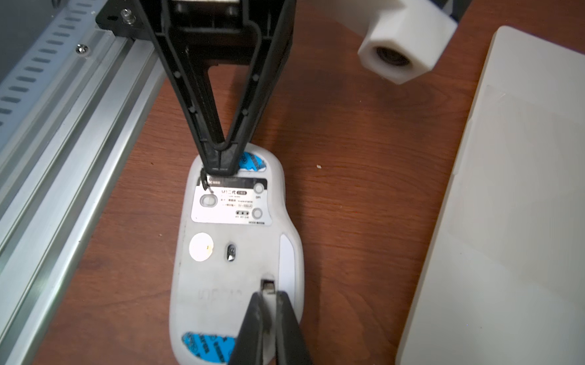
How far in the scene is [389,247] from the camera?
152 mm

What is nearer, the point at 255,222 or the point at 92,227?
the point at 255,222

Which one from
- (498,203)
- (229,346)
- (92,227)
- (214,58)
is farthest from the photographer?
(498,203)

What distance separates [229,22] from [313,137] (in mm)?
100

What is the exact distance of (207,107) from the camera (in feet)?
0.364

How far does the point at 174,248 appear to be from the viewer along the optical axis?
138 millimetres

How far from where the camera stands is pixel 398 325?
5.33 inches

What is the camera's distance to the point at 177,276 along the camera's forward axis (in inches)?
4.07

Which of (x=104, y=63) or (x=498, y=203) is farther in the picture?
(x=104, y=63)

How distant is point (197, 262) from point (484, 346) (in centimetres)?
15.7

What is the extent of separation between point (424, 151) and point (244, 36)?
155 mm

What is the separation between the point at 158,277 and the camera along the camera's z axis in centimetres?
13.1

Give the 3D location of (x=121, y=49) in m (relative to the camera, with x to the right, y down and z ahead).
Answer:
(-0.164, -0.120, 0.198)

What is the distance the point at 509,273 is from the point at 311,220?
0.121 m

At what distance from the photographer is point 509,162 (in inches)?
7.09

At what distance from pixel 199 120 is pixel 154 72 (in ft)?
0.433

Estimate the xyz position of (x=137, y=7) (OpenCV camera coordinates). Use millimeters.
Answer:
(-66, -69, 87)

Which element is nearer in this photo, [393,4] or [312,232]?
[393,4]

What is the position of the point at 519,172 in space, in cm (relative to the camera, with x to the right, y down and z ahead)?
(16.4, -0.7, 17.8)

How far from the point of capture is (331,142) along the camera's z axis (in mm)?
179

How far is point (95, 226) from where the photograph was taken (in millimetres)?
138

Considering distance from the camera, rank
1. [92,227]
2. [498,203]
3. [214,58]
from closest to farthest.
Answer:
[214,58] → [92,227] → [498,203]

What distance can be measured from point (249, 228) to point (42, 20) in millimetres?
308
